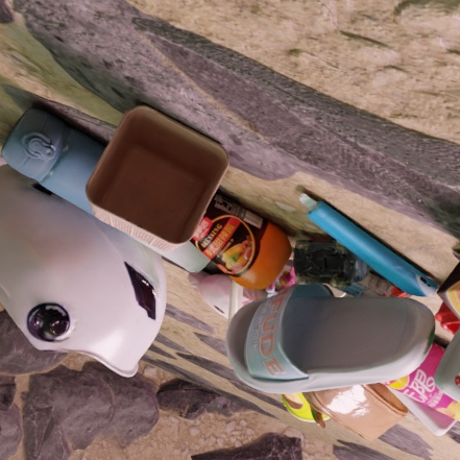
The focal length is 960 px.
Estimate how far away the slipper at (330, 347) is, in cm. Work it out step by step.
Edge pixels: (226, 344), (434, 327)
True span parallel to the image plane ≈ 19.8 cm
Span in pixels = √((434 − 226)² + (344 − 327)²) = 209 px
Distance = focal length × true span ÷ span in pixels = 960 × 19.8 ÷ 209 = 90.9 cm
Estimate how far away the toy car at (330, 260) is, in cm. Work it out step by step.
Edge pixels: (291, 258), (369, 270)
True span parallel to the image plane ≈ 7.2 cm
Span in pixels = √((369 − 291)² + (270 − 258)²) = 79 px
Distance = focal length × true span ÷ span in pixels = 960 × 7.2 ÷ 79 = 87.5 cm
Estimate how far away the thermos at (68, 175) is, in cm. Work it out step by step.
Edge pixels: (5, 140), (210, 261)
True span parallel to the image plane ≈ 22.8 cm
Span in pixels = √((210 − 5)² + (261 − 140)²) = 238 px
Distance = focal length × true span ÷ span in pixels = 960 × 22.8 ÷ 238 = 92.0 cm
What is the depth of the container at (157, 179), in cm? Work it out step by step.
Edge pixels: (185, 125), (125, 233)
True span parallel to the image plane ≈ 10.3 cm
Span in pixels = √((185 − 125)² + (233 − 125)²) = 124 px
Distance = focal length × true span ÷ span in pixels = 960 × 10.3 ÷ 124 = 79.7 cm
